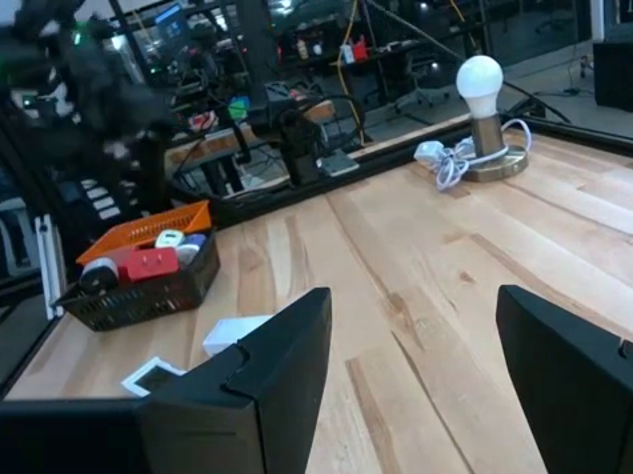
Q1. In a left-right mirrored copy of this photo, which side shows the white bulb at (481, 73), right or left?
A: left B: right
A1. A

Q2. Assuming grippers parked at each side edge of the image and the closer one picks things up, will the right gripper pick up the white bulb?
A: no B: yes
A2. B

